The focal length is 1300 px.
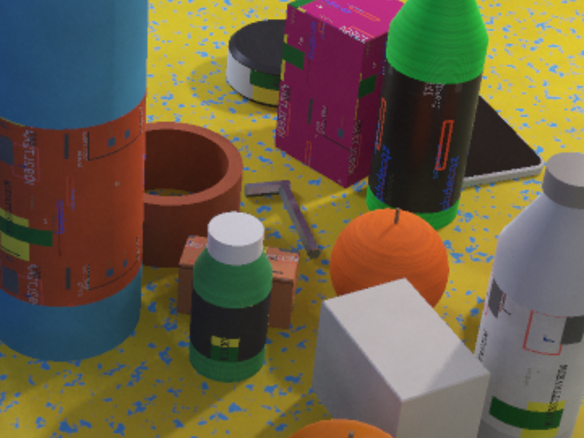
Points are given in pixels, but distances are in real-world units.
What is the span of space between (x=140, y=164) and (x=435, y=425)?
207 millimetres

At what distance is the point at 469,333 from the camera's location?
78.7 centimetres

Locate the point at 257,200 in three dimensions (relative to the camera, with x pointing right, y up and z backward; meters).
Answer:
(-0.024, 0.013, -0.879)

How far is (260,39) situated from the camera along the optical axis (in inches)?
38.93

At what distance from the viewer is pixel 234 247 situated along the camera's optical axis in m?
0.689

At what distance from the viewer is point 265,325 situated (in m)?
0.729

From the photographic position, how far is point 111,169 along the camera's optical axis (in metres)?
0.675

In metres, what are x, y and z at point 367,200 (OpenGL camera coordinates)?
(0.051, 0.013, -0.883)

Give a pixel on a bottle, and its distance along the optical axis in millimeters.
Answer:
[430, 91], 801 millimeters

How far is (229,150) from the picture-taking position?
2.752 ft

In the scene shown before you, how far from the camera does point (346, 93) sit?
860 millimetres

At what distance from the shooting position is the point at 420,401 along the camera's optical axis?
2.134 feet
